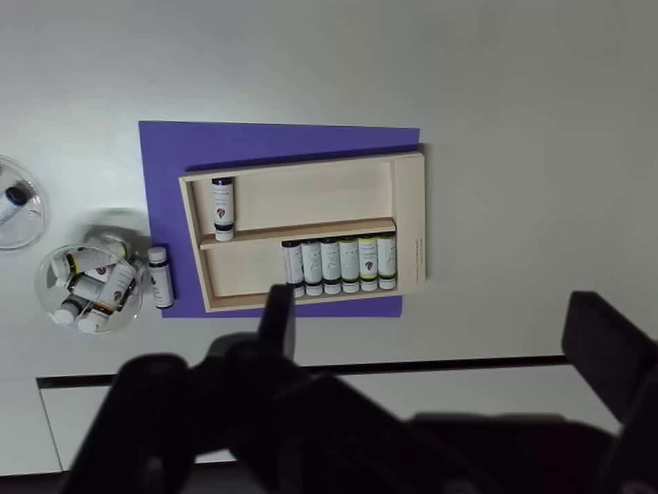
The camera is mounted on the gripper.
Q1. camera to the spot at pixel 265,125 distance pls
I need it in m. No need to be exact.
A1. Its depth is about 0.59 metres.

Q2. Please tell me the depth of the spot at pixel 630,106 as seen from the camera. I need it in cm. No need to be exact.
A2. About 61 centimetres.

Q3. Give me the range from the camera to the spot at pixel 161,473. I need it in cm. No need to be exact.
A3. Looks like 9 centimetres.

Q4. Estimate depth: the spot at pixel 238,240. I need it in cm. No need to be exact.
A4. Estimated at 62 centimetres.

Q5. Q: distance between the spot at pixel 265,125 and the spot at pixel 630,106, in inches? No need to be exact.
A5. roughly 18 inches

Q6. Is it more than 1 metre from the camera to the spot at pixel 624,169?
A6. no

